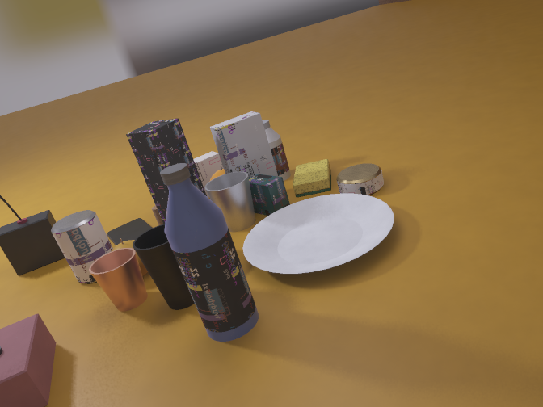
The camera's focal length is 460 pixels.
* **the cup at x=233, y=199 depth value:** 799 mm
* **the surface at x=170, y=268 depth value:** 621 mm
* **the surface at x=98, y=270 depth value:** 698 mm
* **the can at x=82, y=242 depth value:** 772 mm
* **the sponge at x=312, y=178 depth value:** 889 mm
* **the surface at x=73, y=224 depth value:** 770 mm
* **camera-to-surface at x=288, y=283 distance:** 637 mm
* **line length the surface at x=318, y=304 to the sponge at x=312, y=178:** 359 mm
